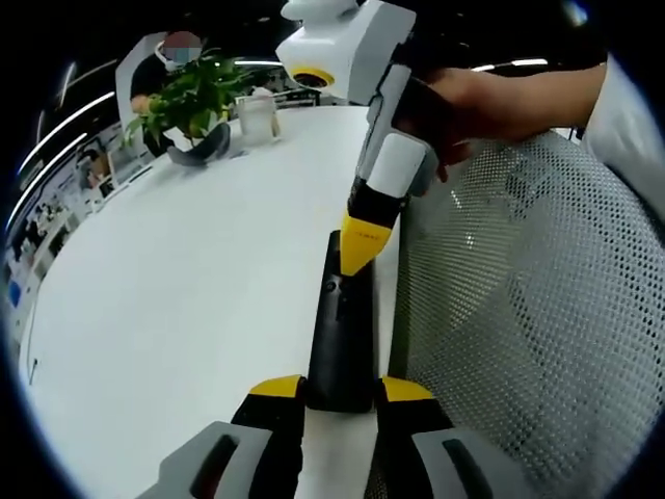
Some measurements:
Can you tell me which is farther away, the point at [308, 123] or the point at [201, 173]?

the point at [308, 123]

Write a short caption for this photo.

Grippers with yellow tips hold a long black object at the edge of a white table.

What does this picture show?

A fisheye view shows a gripper with yellow-tipped fingers holding a long black object beside a grey mesh container, while a hand holds another yellow-tipped device over it and a potted plant sits on the white table behind.

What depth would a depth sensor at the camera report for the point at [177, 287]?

18.0 cm

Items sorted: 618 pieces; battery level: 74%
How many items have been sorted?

618 pieces

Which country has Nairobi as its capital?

Kenya

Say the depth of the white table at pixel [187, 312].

16.1 cm

